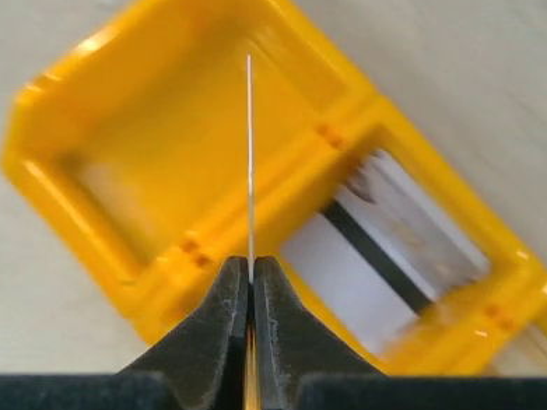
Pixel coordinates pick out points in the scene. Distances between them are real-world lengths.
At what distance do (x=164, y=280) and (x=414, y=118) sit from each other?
0.194 metres

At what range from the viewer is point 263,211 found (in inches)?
11.70

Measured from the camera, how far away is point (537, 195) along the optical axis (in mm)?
384

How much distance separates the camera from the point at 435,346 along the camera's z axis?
29.9 cm

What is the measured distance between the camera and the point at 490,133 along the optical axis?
0.388 metres

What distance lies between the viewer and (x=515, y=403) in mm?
33

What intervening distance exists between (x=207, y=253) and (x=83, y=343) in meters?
0.125

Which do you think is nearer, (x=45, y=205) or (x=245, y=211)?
(x=245, y=211)

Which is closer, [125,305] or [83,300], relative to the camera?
[125,305]

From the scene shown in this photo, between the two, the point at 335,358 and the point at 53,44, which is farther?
the point at 53,44

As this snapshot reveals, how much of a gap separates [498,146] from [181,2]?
0.214 metres

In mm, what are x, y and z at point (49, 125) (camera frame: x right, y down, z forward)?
(-123, -44, 329)

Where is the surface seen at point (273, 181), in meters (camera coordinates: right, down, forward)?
(0.000, -0.012, 0.299)

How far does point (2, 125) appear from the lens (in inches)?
14.92

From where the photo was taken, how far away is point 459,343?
0.961 ft

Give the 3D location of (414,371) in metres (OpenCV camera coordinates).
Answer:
(0.068, 0.081, 0.297)

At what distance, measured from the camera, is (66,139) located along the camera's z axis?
1.171 feet

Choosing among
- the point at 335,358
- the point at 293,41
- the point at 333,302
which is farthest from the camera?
the point at 333,302

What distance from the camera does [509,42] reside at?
39.6 cm

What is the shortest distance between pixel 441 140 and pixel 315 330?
31.4cm

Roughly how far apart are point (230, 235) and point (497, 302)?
0.133m

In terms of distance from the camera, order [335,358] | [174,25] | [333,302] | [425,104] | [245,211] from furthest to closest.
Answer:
[425,104], [333,302], [174,25], [245,211], [335,358]

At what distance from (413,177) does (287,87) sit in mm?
108
